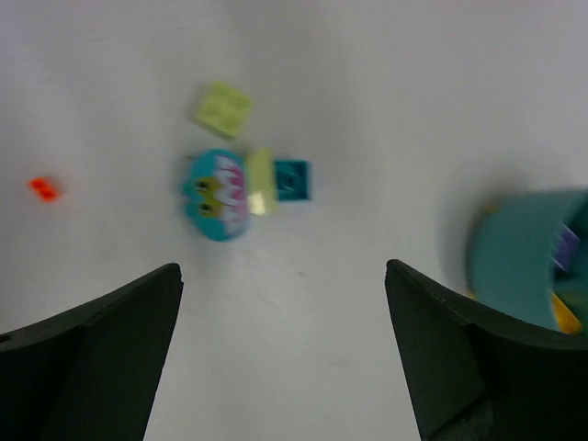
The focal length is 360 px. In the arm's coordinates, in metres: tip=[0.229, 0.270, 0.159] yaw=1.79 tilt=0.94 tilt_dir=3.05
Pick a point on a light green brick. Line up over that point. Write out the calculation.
Light green brick: pixel (222, 109)
Where the gripper would land: (221, 249)
Offset right in the image: about -0.002 m
Offset up in the image: about 0.102 m
Image right, in the arm's axes = (cos(yaw), sin(yaw)) = (cos(1.79), sin(1.79)) = (-0.217, 0.976)
Image up, in the arm's axes = (-sin(yaw), cos(yaw)) = (-0.976, -0.217)
Move = offset right * image right + offset up * image up = -0.002 * (-0.217, 0.976) + 0.102 * (-0.976, -0.217) = (-0.099, -0.024) m
Target = tip + move = (0.229, 0.270) + (-0.099, -0.024) = (0.130, 0.246) m
Distance to move = sqrt((-0.099)^2 + (-0.024)^2) = 0.102 m
Lined up to begin with (within 0.02 m)? 0.102 >= 0.02, so no
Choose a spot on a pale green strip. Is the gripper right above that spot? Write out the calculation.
Pale green strip: pixel (259, 182)
Where the gripper would land: (221, 249)
Offset right in the image: about 0.021 m
Offset up in the image: about 0.050 m
Image right, in the arm's axes = (cos(yaw), sin(yaw)) = (cos(1.79), sin(1.79)) = (-0.217, 0.976)
Image up, in the arm's axes = (-sin(yaw), cos(yaw)) = (-0.976, -0.217)
Move = offset right * image right + offset up * image up = 0.021 * (-0.217, 0.976) + 0.050 * (-0.976, -0.217) = (-0.053, 0.010) m
Target = tip + move = (0.229, 0.270) + (-0.053, 0.010) = (0.176, 0.280) m
Distance to move = sqrt((-0.053)^2 + 0.010^2) = 0.054 m
Lined up (within 0.02 m)? 0.054 >= 0.02, so no
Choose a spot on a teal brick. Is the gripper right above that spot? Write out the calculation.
Teal brick: pixel (292, 180)
Where the gripper would land: (221, 249)
Offset right in the image: about 0.052 m
Offset up in the image: about 0.053 m
Image right, in the arm's axes = (cos(yaw), sin(yaw)) = (cos(1.79), sin(1.79)) = (-0.217, 0.976)
Image up, in the arm's axes = (-sin(yaw), cos(yaw)) = (-0.976, -0.217)
Move = offset right * image right + offset up * image up = 0.052 * (-0.217, 0.976) + 0.053 * (-0.976, -0.217) = (-0.063, 0.039) m
Target = tip + move = (0.229, 0.270) + (-0.063, 0.039) = (0.166, 0.309) m
Distance to move = sqrt((-0.063)^2 + 0.039^2) = 0.074 m
Lined up (within 0.02 m)? 0.074 >= 0.02, so no
